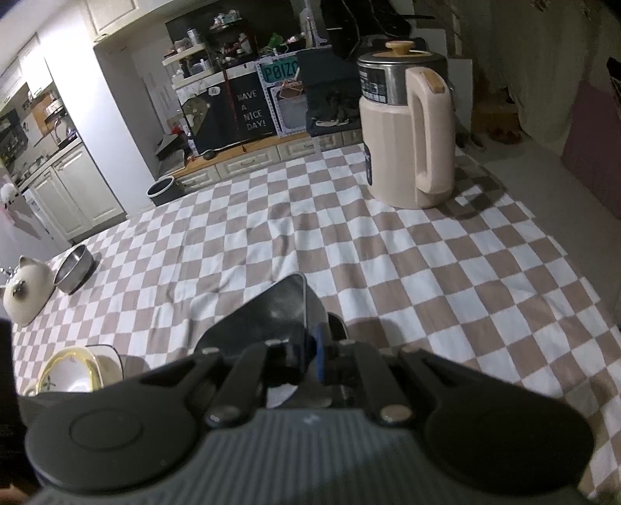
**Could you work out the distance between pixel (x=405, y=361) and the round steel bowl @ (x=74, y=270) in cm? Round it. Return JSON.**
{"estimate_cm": 59}

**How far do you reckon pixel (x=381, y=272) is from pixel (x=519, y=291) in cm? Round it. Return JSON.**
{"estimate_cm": 16}

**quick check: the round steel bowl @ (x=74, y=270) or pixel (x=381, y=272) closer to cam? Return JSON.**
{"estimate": "pixel (x=381, y=272)"}

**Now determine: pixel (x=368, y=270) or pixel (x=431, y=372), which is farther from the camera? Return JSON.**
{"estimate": "pixel (x=368, y=270)"}

